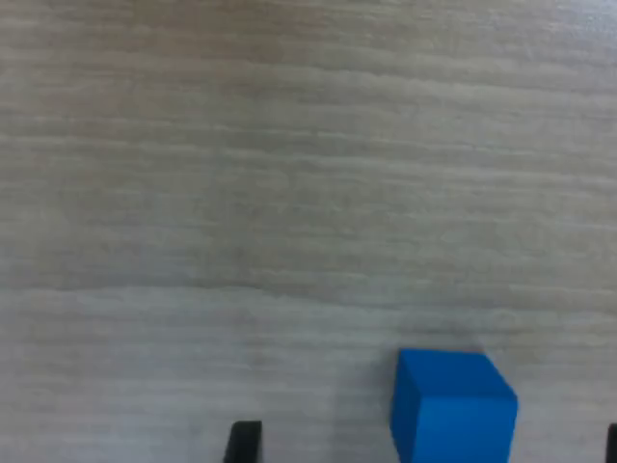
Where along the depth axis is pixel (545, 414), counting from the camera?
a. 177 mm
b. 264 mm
a
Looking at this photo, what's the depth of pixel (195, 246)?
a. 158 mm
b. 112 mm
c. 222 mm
a
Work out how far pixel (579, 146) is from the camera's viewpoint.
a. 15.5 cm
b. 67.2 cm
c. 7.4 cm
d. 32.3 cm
a
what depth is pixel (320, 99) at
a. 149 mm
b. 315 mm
a
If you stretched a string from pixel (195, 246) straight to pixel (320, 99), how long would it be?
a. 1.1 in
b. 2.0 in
b
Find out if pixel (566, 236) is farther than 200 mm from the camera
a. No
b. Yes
a
